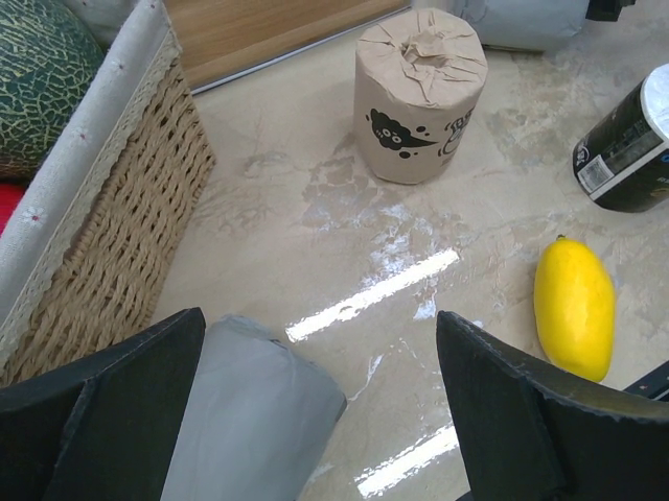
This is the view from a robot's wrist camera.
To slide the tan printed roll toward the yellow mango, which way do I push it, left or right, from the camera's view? right
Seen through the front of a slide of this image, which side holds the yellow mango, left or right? right
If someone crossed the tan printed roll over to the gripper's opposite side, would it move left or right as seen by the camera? left
